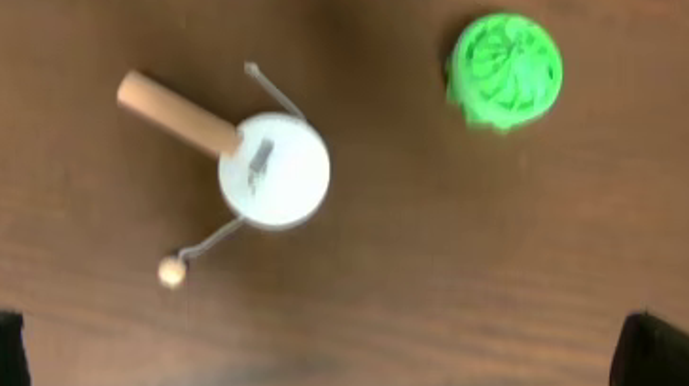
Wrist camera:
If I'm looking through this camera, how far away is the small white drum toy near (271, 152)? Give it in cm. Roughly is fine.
28 centimetres
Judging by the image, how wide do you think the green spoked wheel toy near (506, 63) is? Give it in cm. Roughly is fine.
5 centimetres
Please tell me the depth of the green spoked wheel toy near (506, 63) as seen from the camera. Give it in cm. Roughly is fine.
28 centimetres
